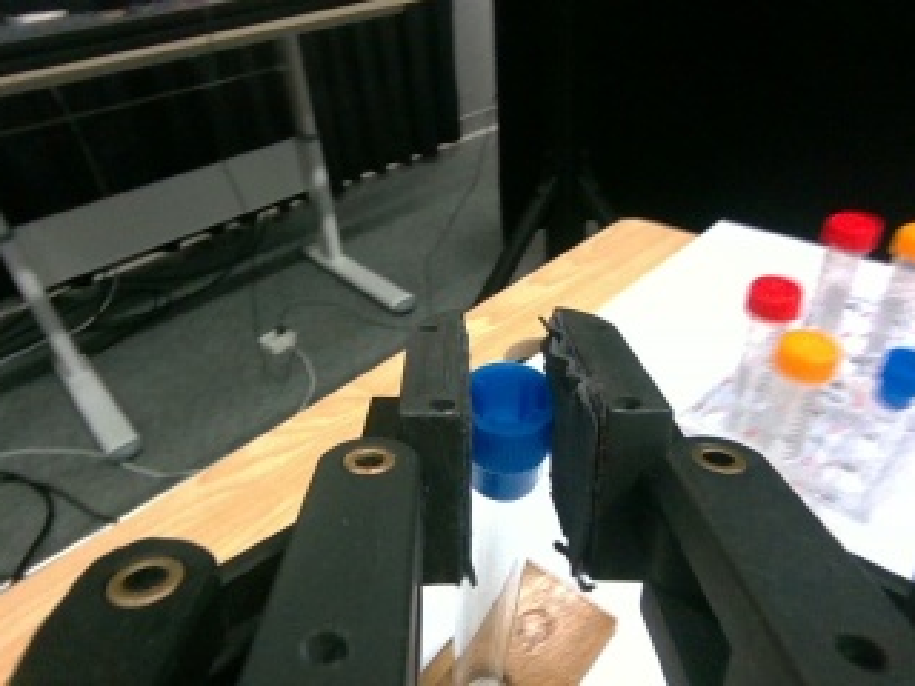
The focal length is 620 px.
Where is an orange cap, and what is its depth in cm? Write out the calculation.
Location: (807, 350)
Edge pixels: (807, 330), (807, 381)
Span in the image = 381 − 330 = 51 px
Real span ≈ 1.9 cm
Distance = focal length × real span ÷ span in the image = 620 × 1.9 ÷ 51 = 23.1 cm
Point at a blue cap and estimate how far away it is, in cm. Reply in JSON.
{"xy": [910, 364], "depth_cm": 21.8}
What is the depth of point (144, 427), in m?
1.371
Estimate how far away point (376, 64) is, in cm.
223.8
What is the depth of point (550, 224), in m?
1.603
